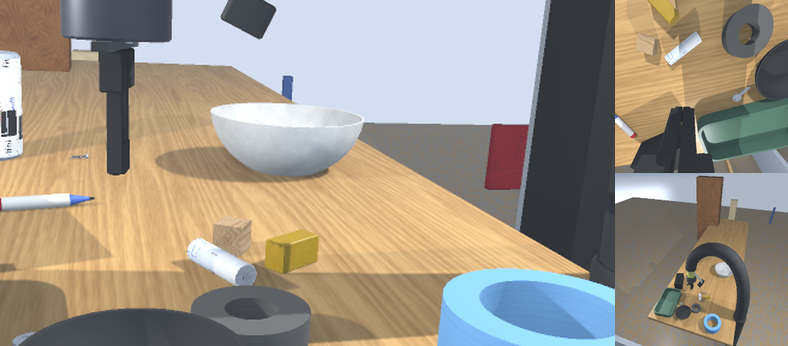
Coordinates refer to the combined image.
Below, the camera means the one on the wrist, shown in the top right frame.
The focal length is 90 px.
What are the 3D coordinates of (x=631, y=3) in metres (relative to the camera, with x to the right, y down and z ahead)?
(-0.103, -0.122, 0.124)

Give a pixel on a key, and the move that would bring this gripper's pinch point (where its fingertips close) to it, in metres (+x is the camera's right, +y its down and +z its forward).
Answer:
[739, 96], offset (0.107, -0.010, 0.092)

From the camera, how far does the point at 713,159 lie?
0.259 m

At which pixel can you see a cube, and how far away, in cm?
(647,44), 12.8 cm

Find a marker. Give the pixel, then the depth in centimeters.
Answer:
(622, 125), 19.7 centimeters

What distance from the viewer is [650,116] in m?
0.209

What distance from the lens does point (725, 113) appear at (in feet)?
0.713

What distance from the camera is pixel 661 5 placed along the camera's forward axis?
11.4cm

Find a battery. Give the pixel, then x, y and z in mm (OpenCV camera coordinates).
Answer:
[683,48], at (-29, -60, 143)

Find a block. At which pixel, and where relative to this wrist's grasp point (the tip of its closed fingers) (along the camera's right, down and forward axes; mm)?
(666, 10), offset (-21, -132, -6)

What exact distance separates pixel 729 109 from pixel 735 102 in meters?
0.022

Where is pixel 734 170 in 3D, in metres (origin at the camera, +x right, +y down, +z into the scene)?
(0.557, 1.425, 1.630)

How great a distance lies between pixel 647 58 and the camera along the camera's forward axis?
15.7 centimetres

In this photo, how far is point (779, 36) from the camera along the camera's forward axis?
0.577 ft

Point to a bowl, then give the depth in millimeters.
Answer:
(783,69), 200 millimeters

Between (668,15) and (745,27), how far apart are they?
0.125 metres

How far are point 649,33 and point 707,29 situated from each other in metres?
0.096

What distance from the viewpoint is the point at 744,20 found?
140mm

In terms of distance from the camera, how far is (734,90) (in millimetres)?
210
